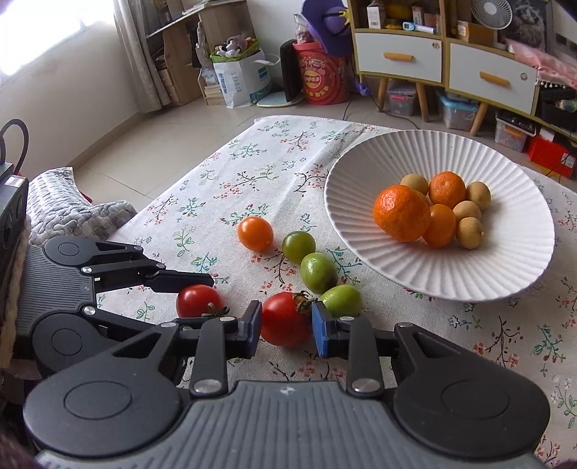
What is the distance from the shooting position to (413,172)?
0.245 meters

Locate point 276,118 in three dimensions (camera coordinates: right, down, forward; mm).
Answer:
(-18, -223, 436)

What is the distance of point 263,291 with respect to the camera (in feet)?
0.711

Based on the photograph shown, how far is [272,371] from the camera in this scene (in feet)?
0.563

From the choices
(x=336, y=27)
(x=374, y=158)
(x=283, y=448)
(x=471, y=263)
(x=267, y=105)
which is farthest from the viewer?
(x=267, y=105)

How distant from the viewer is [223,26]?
1.222 meters

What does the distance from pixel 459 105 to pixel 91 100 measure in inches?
94.12

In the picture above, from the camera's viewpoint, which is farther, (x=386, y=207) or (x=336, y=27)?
(x=336, y=27)

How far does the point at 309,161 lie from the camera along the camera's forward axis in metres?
0.314

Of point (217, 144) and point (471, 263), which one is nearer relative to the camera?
point (471, 263)

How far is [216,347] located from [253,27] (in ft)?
6.154

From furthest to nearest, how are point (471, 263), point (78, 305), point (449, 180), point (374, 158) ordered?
point (374, 158), point (449, 180), point (471, 263), point (78, 305)

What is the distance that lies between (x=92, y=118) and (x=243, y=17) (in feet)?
4.498

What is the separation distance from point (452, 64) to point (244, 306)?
42.53 inches

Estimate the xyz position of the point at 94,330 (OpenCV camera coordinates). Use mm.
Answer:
(-100, 44, 108)

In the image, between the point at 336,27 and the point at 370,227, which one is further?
the point at 336,27

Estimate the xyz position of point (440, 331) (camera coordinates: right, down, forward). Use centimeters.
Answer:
(10.8, 6.1, 15.9)

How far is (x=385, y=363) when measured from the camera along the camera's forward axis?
0.485 ft

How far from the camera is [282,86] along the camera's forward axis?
1.457 metres

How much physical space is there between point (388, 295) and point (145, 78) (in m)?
2.251

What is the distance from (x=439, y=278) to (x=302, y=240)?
11.0 cm

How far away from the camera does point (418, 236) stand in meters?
0.175

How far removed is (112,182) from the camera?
1.226m
